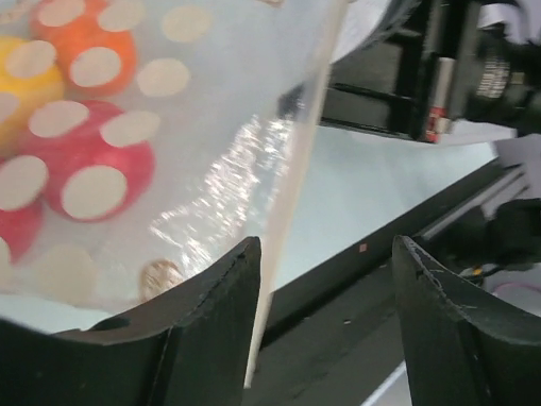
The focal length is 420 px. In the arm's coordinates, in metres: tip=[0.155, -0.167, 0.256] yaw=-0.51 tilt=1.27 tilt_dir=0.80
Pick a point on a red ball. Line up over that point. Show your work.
Red ball: pixel (88, 164)
Spot straight below the gripper: (133, 288)
Gap right in the image ≈ -0.064 m
Gap up in the image ≈ 0.050 m
Image right, in the arm's axes = (cos(yaw), sin(yaw)) = (cos(-0.51), sin(-0.51)) = (0.873, -0.488)
Image up, in the arm's axes = (-sin(yaw), cos(yaw)) = (0.488, 0.873)
Move = gap right × image right + gap up × image up = -0.064 × (0.873, -0.488) + 0.050 × (0.488, 0.873) = (-0.031, 0.075) m
Goal = tip + move = (0.155, -0.167) + (-0.031, 0.075) = (0.124, -0.092) m
Distance to move = √((-0.031)² + 0.075²) = 0.081 m
Lined up to begin with (within 0.02 m)? 0.081 ≥ 0.02, so no
